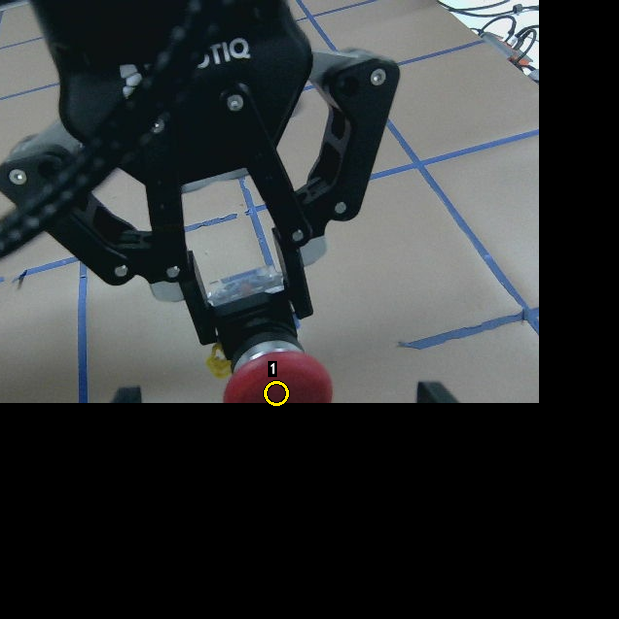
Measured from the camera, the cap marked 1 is 16 centimetres away.
